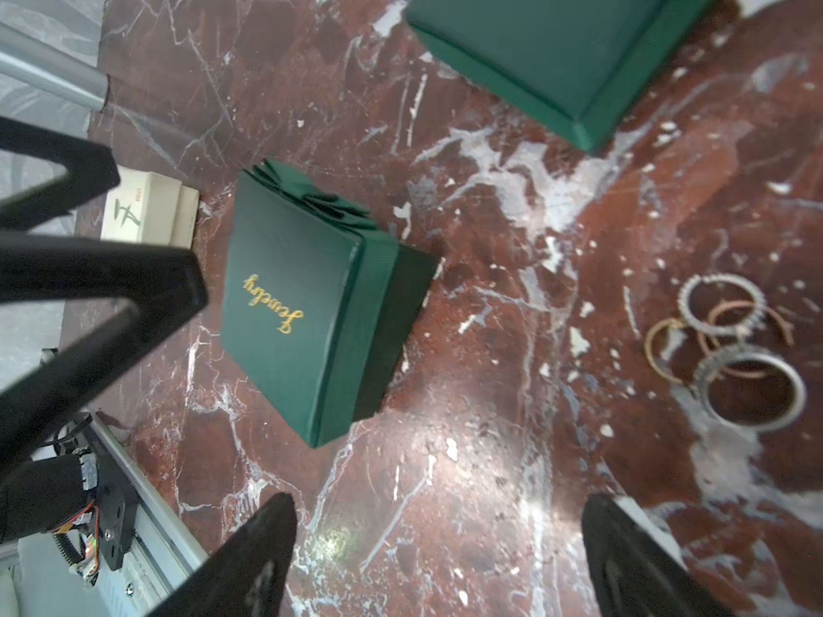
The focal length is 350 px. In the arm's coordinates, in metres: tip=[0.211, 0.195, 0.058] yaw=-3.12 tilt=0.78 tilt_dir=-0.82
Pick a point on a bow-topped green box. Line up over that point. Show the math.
Bow-topped green box: pixel (302, 309)
Going straight down, the gripper lands at: (508, 459)
Offset right in the picture ~ -0.063 m
Offset up in the picture ~ 0.054 m
Picture right, in the arm's axes = (cos(yaw), sin(yaw)) = (cos(-3.12), sin(-3.12)) = (-1.000, -0.022)
Picture up, in the arm's axes = (-sin(yaw), cos(yaw)) = (0.022, -1.000)
Move = offset right * picture right + offset up * picture up = -0.063 * (-1.000, -0.022) + 0.054 * (0.022, -1.000) = (0.064, -0.053) m
New position = tip + move = (0.211, 0.195) + (0.064, -0.053) = (0.275, 0.142) m
Length of the move = sqrt(0.064**2 + (-0.053)**2) = 0.083 m
Lined up before the move (within 0.02 m)? 0.083 >= 0.02, so no
